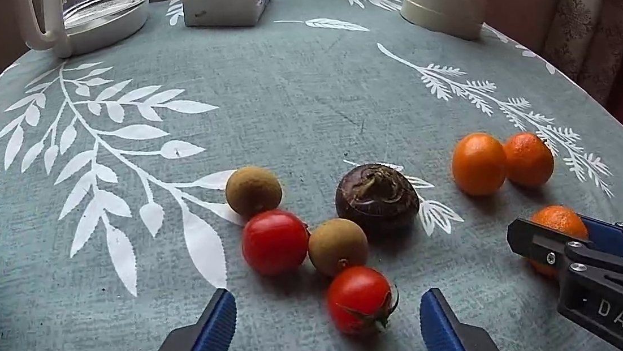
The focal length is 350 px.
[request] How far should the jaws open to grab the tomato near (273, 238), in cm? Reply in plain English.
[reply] The width of the tomato near (273, 238) is 2.8 centimetres.
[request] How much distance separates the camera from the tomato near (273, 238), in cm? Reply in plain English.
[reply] Measured from the camera, the tomato near (273, 238) is 14.5 centimetres away.
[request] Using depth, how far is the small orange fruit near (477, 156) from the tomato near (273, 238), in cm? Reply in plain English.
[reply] Measured point to point, the small orange fruit near (477, 156) and the tomato near (273, 238) are 12.5 centimetres apart.
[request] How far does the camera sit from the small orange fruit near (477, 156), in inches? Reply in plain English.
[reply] The depth of the small orange fruit near (477, 156) is 7.4 inches.
